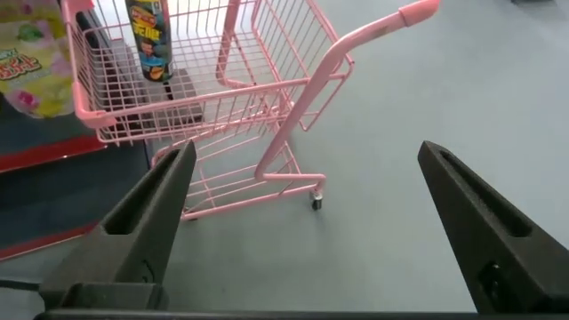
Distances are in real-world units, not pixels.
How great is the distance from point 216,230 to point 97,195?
42.6 centimetres

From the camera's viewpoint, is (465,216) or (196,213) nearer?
(465,216)

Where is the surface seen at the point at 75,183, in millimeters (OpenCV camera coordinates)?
(-710, 79, 988)

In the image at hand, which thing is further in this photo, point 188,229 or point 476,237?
point 188,229

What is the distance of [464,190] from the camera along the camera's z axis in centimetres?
8.3

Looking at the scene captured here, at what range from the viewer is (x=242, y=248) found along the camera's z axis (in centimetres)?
110.5

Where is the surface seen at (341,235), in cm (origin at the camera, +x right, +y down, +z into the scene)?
(23.8, 30.4, 118.5)

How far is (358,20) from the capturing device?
1823 mm

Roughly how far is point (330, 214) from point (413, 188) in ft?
1.411

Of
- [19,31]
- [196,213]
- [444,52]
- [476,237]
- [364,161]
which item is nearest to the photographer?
[476,237]

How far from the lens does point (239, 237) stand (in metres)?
1.120

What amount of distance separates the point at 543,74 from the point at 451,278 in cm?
159.0

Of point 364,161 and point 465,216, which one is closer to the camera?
point 465,216

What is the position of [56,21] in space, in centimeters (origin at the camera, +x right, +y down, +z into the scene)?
(-48.3, -29.6, 61.6)

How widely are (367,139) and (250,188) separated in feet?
2.042

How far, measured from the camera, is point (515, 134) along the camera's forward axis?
1586 millimetres

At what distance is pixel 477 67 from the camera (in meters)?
1.782

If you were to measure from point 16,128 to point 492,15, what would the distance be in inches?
105.57

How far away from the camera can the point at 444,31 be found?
6.177 feet

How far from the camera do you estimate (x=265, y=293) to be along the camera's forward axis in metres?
1.045

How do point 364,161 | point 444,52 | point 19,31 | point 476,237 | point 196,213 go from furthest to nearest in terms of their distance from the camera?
point 444,52 → point 364,161 → point 196,213 → point 19,31 → point 476,237

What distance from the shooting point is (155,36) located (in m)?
0.543

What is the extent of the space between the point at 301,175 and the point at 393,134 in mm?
714
